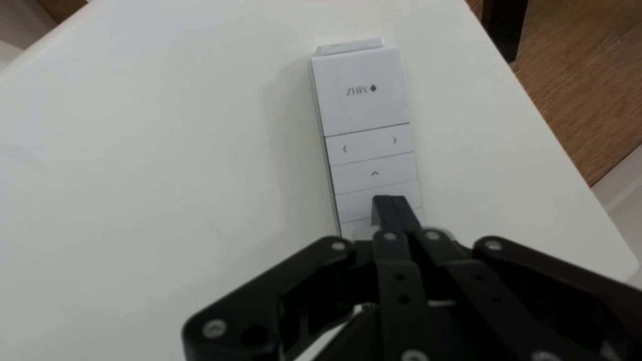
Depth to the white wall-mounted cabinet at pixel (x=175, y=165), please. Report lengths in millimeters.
around 177 mm
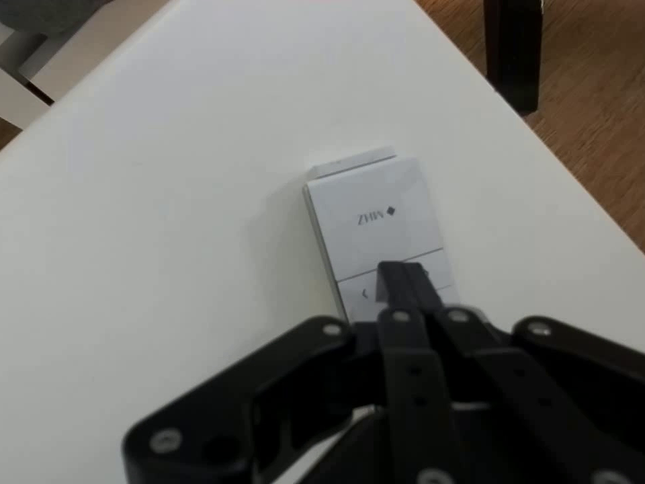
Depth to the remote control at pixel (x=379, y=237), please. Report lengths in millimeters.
around 175 mm
